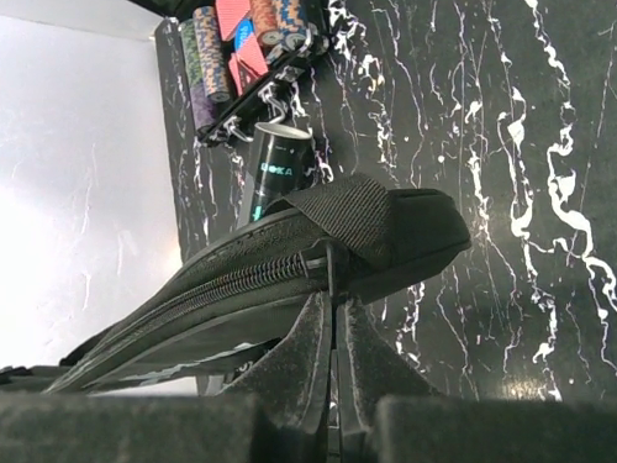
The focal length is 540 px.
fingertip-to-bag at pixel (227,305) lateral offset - 3.8 cm to the left.
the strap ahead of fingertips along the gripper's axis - 3.3 cm.
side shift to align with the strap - 0.3 cm to the right.
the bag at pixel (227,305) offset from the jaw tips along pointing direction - 1.9 cm.
